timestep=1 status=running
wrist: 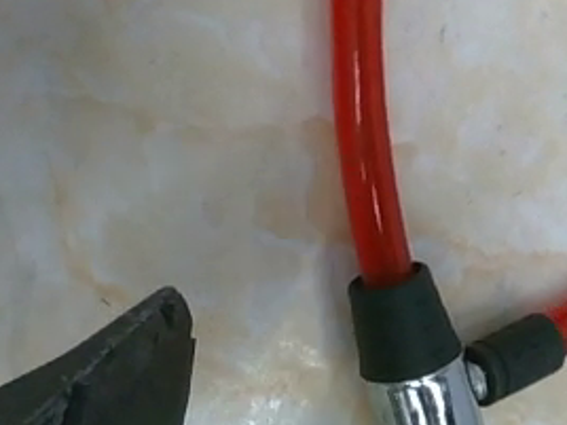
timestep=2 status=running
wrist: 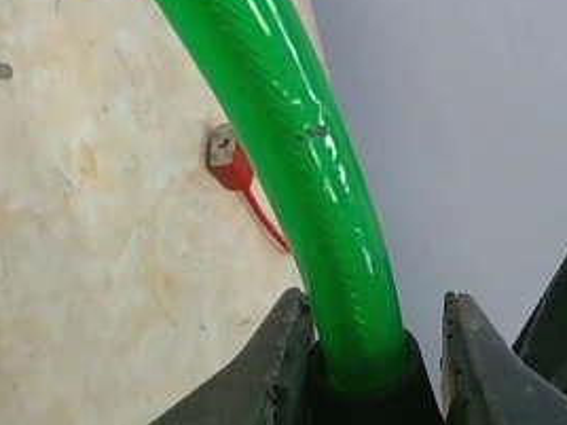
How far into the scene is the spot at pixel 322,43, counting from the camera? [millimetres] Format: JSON {"answer_mm": 866}
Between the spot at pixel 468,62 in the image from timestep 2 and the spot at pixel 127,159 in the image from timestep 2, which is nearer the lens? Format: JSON {"answer": "spot at pixel 127,159 in the image from timestep 2"}
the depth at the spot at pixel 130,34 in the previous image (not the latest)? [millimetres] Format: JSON {"answer_mm": 180}
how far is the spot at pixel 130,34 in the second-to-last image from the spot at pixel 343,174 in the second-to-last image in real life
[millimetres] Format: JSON {"answer_mm": 55}
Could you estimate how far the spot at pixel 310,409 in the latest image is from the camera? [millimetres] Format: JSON {"answer_mm": 118}
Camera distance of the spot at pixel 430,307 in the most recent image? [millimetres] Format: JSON {"answer_mm": 837}
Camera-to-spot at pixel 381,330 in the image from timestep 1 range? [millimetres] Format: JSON {"answer_mm": 182}
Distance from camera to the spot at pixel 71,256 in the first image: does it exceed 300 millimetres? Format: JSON {"answer": false}
